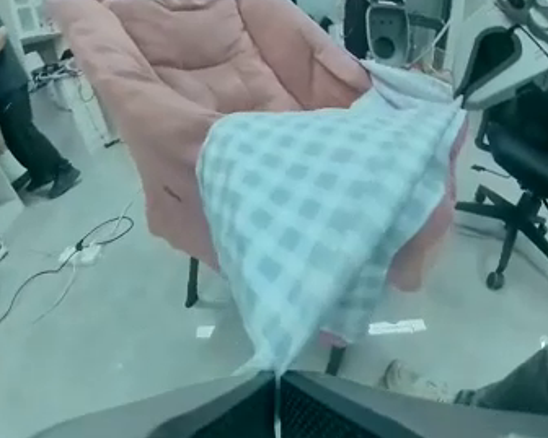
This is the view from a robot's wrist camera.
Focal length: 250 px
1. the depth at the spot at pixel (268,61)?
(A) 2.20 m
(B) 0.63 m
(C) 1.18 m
B
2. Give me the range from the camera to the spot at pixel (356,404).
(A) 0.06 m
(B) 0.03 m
A
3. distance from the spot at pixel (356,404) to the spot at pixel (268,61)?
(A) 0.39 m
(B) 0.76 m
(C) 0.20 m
B
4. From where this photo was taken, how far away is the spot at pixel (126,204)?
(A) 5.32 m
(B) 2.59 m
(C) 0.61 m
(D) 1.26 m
D
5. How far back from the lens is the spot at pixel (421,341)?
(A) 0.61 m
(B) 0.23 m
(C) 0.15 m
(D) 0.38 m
A
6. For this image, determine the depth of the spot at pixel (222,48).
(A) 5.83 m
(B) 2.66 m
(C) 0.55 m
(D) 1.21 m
C
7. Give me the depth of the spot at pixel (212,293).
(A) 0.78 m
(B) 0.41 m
A
